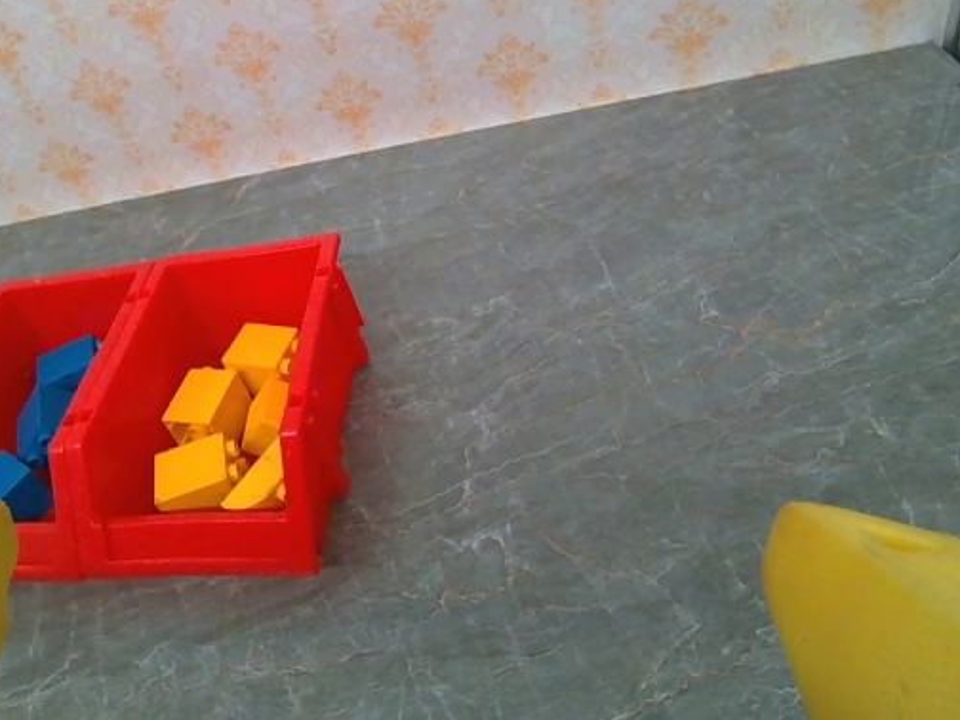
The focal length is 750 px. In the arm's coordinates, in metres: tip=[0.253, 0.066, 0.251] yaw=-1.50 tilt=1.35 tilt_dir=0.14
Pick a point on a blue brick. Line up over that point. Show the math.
Blue brick: at (8, 482)
Going straight down, the gripper lands: below the picture
Gap right in the picture: about -0.278 m
Gap up in the picture: about 0.188 m
Picture right, in the arm's axes = (cos(yaw), sin(yaw)) = (cos(-1.50), sin(-1.50)) = (0.071, -0.997)
Picture up, in the arm's axes = (-sin(yaw), cos(yaw)) = (0.997, 0.071)
Move = gap right * picture right + gap up * picture up = -0.278 * (0.071, -0.997) + 0.188 * (0.997, 0.071) = (0.168, 0.291) m
Target = tip + move = (0.253, 0.066) + (0.168, 0.291) = (0.421, 0.357) m
Distance to move = sqrt(0.168^2 + 0.291^2) = 0.336 m
Lined up before the move (within 0.02 m)? 0.336 >= 0.02, so no
